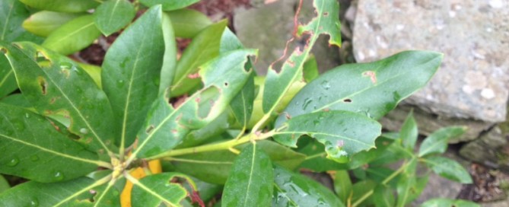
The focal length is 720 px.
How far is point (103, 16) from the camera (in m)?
0.563
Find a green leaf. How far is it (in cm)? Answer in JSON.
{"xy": [366, 86], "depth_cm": 49.8}
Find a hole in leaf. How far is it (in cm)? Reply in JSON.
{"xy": [207, 101], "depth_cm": 47.2}
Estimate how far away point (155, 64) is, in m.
0.481
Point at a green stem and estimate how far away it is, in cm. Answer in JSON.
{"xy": [214, 145], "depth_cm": 49.0}
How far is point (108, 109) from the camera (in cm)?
48.2
